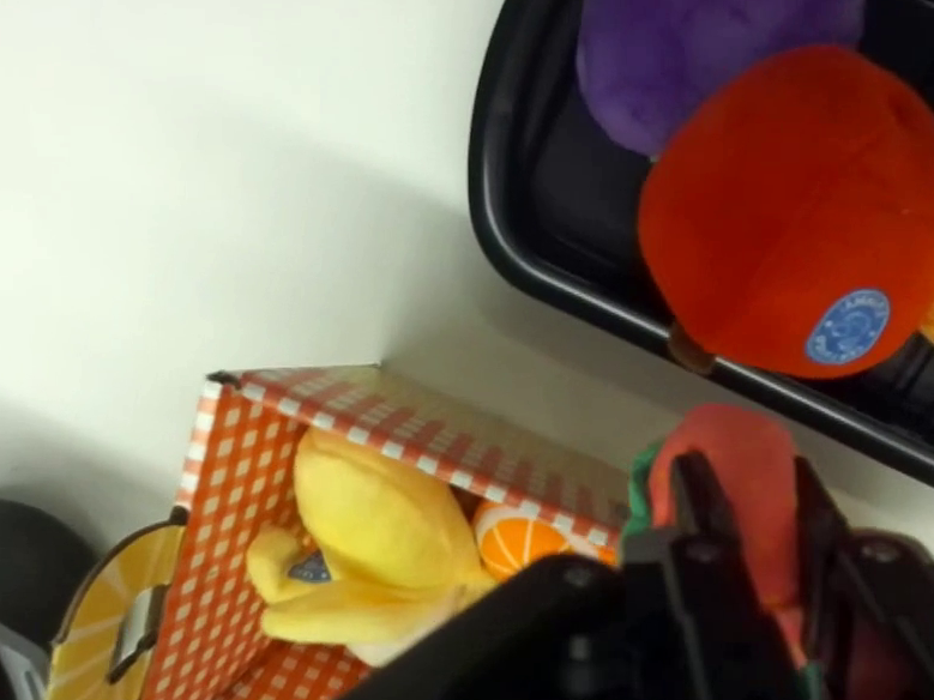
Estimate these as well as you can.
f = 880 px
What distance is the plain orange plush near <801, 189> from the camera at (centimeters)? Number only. 19.3
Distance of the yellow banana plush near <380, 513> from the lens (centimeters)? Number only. 28.5
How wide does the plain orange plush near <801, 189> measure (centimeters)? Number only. 7.3
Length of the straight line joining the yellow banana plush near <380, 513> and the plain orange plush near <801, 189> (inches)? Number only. 6.6
